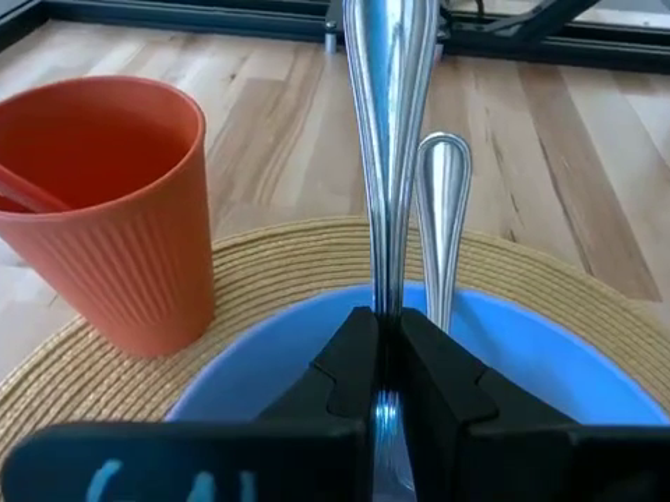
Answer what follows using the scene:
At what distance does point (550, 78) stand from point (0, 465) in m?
0.513

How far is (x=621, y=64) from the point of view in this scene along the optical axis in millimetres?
461

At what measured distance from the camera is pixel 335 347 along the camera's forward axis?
0.272 ft

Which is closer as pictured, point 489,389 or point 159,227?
point 489,389

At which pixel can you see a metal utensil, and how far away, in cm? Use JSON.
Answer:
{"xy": [387, 126], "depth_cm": 9.7}

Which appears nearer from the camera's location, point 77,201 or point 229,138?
point 77,201

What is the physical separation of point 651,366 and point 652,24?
0.474 metres

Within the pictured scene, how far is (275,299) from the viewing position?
25.2cm

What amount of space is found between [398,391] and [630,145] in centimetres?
37.8

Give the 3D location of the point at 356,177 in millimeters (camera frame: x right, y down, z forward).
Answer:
(16, -54, 332)

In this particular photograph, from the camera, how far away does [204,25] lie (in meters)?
0.506

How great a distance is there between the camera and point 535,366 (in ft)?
0.510

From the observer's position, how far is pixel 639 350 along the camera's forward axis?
0.230 metres

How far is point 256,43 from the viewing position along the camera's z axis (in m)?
0.492

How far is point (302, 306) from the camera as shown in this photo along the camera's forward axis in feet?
0.508

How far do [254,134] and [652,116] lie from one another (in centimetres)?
35.8

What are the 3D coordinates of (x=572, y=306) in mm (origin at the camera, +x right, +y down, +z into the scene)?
(135, 31, 250)

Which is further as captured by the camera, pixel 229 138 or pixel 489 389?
pixel 229 138
